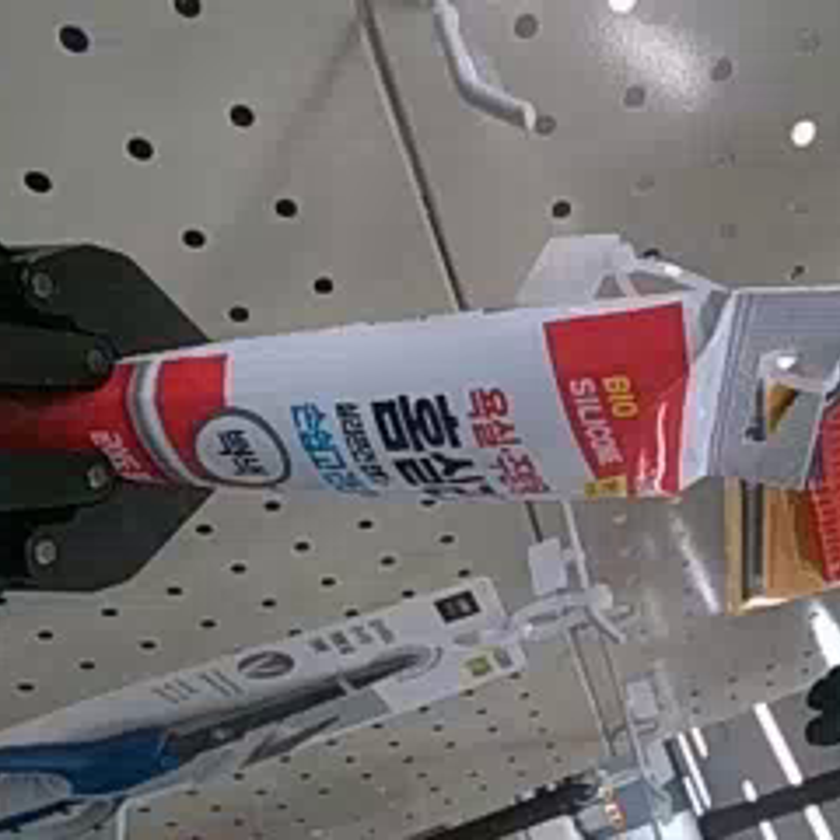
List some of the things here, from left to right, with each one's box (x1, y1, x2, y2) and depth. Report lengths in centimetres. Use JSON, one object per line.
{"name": "white plastic hook", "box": [430, 0, 536, 133], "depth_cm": 13.1}
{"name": "white plastic hook", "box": [462, 539, 626, 644], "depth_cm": 25.5}

